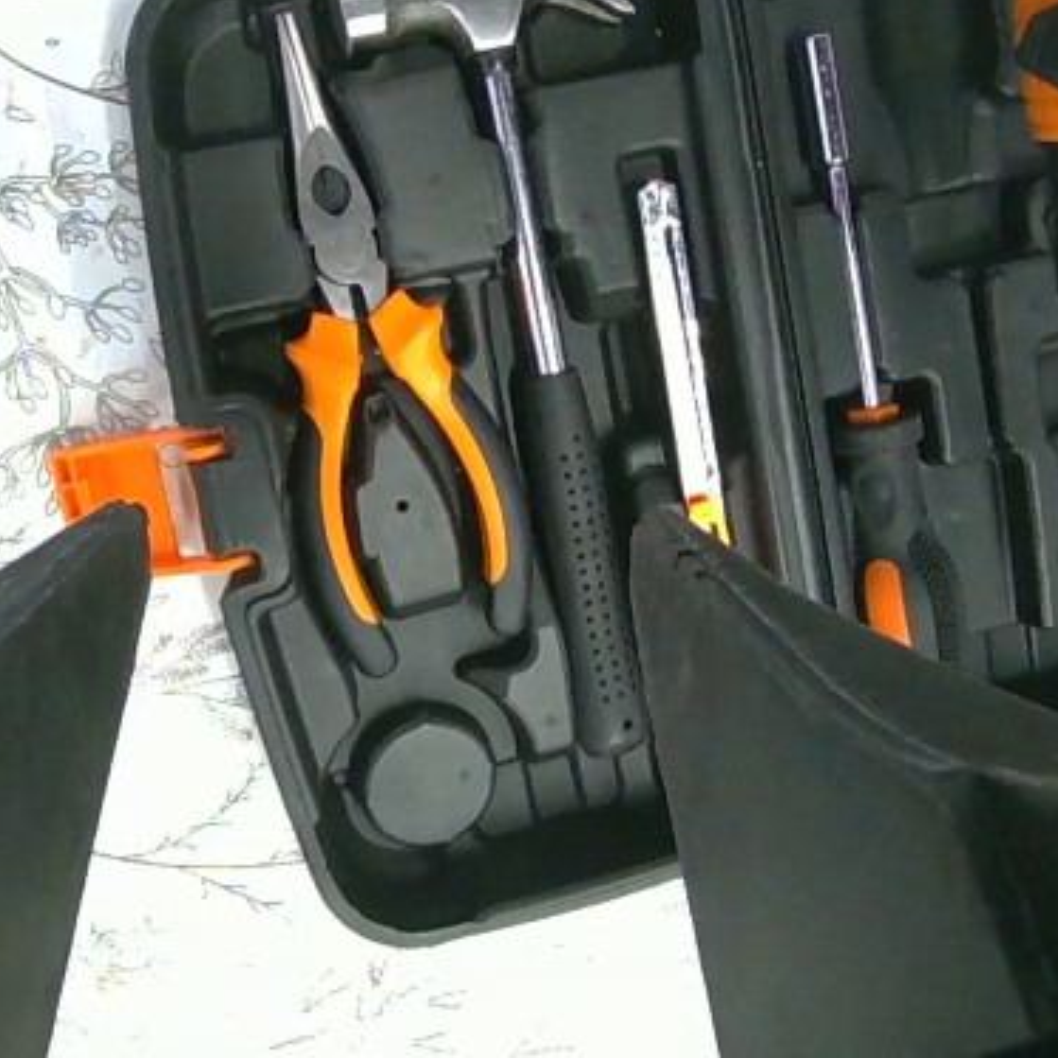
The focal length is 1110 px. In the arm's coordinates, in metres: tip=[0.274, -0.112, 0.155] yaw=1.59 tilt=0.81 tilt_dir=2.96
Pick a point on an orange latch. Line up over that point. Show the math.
Orange latch: pixel (131, 469)
Spot straight below the gripper: (294, 429)
Offset right in the image ≈ -0.039 m
Offset up in the image ≈ -0.011 m
Image right, in the arm's axes = (cos(yaw), sin(yaw)) = (cos(1.59), sin(1.59)) = (-0.019, 1.000)
Image up, in the arm's axes = (-sin(yaw), cos(yaw)) = (-1.000, -0.019)
Move = offset right · image right + offset up · image up = -0.039 · (-0.019, 1.000) + (-0.011) · (-1.000, -0.019) = (0.012, -0.039) m
New position = tip + move = (0.274, -0.112) + (0.012, -0.039) = (0.286, -0.151) m
Length of the move = √(0.012² + (-0.039)²) = 0.041 m
Lined up to begin with (within 0.02 m)? 0.041 ≥ 0.02, so no
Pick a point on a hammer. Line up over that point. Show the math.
Hammer: pixel (472, 1)
Spot straight below the gripper: (294, 429)
Offset right in the image ≈ 0.043 m
Offset up in the image ≈ 0.102 m
Image right, in the arm's axes = (cos(yaw), sin(yaw)) = (cos(1.59), sin(1.59)) = (-0.019, 1.000)
Image up, in the arm's axes = (-sin(yaw), cos(yaw)) = (-1.000, -0.019)
Move = offset right · image right + offset up · image up = 0.043 · (-0.019, 1.000) + 0.102 · (-1.000, -0.019) = (-0.103, 0.041) m
New position = tip + move = (0.274, -0.112) + (-0.103, 0.041) = (0.171, -0.071) m
Length of the move = √((-0.103)² + 0.041²) = 0.111 m
Lined up to begin with (within 0.02 m)? 0.111 ≥ 0.02, so no
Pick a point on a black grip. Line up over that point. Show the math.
Black grip: pixel (560, 449)
Spot straight below the gripper: (294, 429)
Offset right in the image ≈ 0.068 m
Offset up in the image ≈ -0.007 m
Image right, in the arm's axes = (cos(yaw), sin(yaw)) = (cos(1.59), sin(1.59)) = (-0.019, 1.000)
Image up, in the arm's axes = (-sin(yaw), cos(yaw)) = (-1.000, -0.019)
Move = offset right · image right + offset up · image up = 0.068 · (-0.019, 1.000) + (-0.007) · (-1.000, -0.019) = (0.006, 0.068) m
New position = tip + move = (0.274, -0.112) + (0.006, 0.068) = (0.280, -0.044) m
Length of the move = √(0.006² + 0.068²) = 0.068 m
Lined up to begin with (within 0.02 m)? 0.068 ≥ 0.02, so no
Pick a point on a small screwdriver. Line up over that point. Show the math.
Small screwdriver: pixel (906, 568)
Spot straight below the gripper: (294, 429)
Offset right in the image ≈ 0.164 m
Offset up in the image ≈ -0.041 m
Image right, in the arm's axes = (cos(yaw), sin(yaw)) = (cos(1.59), sin(1.59)) = (-0.019, 1.000)
Image up, in the arm's axes = (-sin(yaw), cos(yaw)) = (-1.000, -0.019)
Move = offset right · image right + offset up · image up = 0.164 · (-0.019, 1.000) + (-0.041) · (-1.000, -0.019) = (0.038, 0.165) m
New position = tip + move = (0.274, -0.112) + (0.038, 0.165) = (0.312, 0.053) m
Length of the move = √(0.038² + 0.165²) = 0.169 m
Lined up to begin with (within 0.02 m)? 0.169 ≥ 0.02, so no
